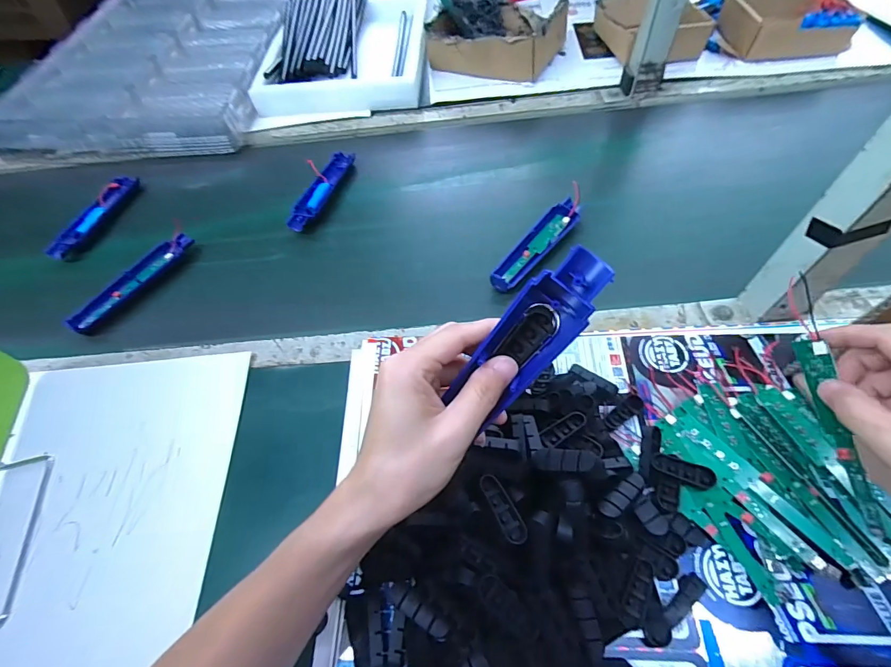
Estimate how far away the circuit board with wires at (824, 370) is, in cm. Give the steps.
Edge pixels: (790, 282), (878, 538)
Actual size ≈ 18.8 cm
Size in the image = √((878 − 790)² + (538 − 282)²) = 271 px
Focal length ≈ 420 px
Distance = focal length × actual size ÷ size in the image = 420 × 18.8 ÷ 271 = 29.1 cm
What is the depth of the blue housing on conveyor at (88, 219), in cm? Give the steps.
Edge pixels: (134, 177), (55, 259)
Actual size ≈ 17.4 cm
Size in the image = √((134 − 55)² + (259 − 177)²) = 114 px
Distance = focal length × actual size ÷ size in the image = 420 × 17.4 ÷ 114 = 64.1 cm
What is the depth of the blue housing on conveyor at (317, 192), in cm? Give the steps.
Edge pixels: (343, 152), (289, 228)
Actual size ≈ 13.9 cm
Size in the image = √((343 − 289)² + (228 − 152)²) = 93 px
Distance = focal length × actual size ÷ size in the image = 420 × 13.9 ÷ 93 = 62.8 cm
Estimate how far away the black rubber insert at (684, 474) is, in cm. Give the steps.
Edge pixels: (652, 462), (716, 483)
Actual size ≈ 5.6 cm
Size in the image = √((716 − 652)² + (483 − 462)²) = 67 px
Distance = focal length × actual size ÷ size in the image = 420 × 5.6 ÷ 67 = 35.1 cm
